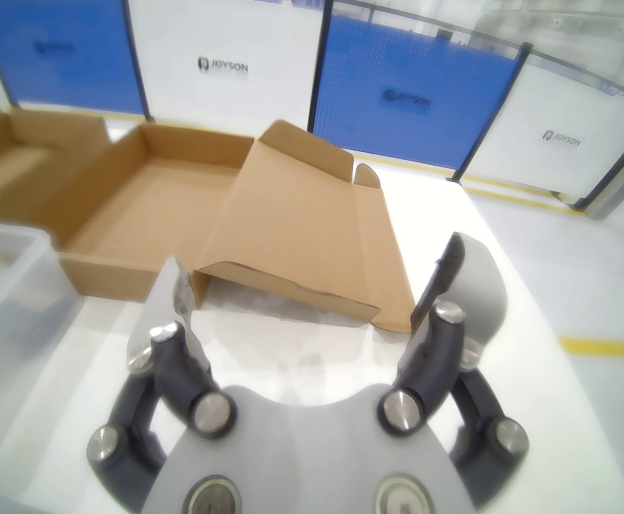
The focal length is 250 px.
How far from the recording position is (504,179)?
249.2cm

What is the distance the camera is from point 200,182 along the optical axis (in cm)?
44.5

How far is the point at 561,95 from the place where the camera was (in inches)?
72.99

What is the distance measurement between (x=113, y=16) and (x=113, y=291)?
2.658 metres

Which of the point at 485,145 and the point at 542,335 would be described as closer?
the point at 542,335

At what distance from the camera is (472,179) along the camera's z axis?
8.196 feet

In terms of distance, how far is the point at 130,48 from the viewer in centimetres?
180.5

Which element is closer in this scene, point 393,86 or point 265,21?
point 265,21

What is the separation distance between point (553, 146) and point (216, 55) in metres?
3.135

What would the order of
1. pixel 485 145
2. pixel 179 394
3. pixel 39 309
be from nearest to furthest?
pixel 179 394 < pixel 39 309 < pixel 485 145

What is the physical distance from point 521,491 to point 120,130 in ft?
2.844

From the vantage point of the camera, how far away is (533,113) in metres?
1.992

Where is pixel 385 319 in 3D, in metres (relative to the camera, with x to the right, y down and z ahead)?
(0.088, 0.077, 0.306)

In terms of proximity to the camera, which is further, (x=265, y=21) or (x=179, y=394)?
(x=265, y=21)

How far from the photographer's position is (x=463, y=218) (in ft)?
1.632

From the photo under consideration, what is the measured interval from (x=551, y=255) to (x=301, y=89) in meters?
2.454

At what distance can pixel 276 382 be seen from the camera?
251 millimetres

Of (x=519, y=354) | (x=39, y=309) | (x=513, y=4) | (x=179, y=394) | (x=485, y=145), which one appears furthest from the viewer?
(x=485, y=145)

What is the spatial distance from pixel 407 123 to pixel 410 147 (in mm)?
233

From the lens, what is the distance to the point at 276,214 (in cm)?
34.0

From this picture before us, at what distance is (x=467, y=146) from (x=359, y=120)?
106.3 cm

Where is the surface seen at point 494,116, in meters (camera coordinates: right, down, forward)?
(1.588, -1.219, 2.024)

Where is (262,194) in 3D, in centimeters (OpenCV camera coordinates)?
(-7.2, -8.9, 35.4)
